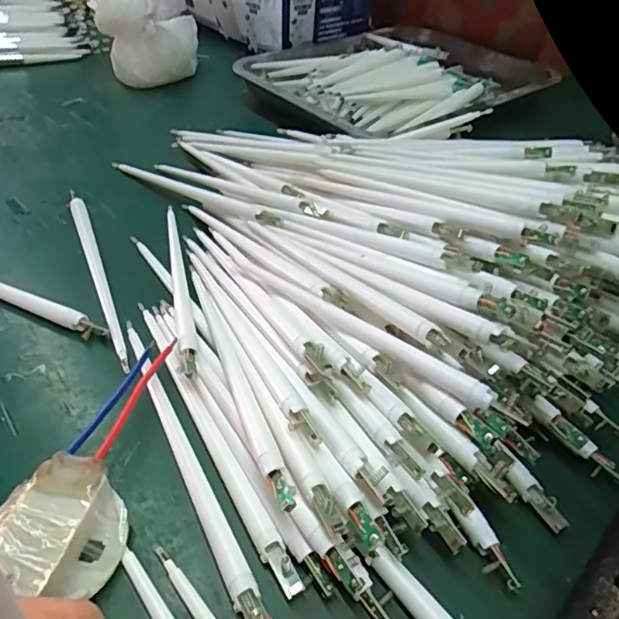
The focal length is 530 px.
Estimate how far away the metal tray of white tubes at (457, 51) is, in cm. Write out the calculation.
Endpoints: (232, 65), (560, 79)
True size ≈ 39.2 cm
Size in pixels = √((560 − 232)² + (79 − 65)²) = 328 px
Distance = focal length × true size / size in pixels = 530 × 39.2 / 328 = 63.3 cm
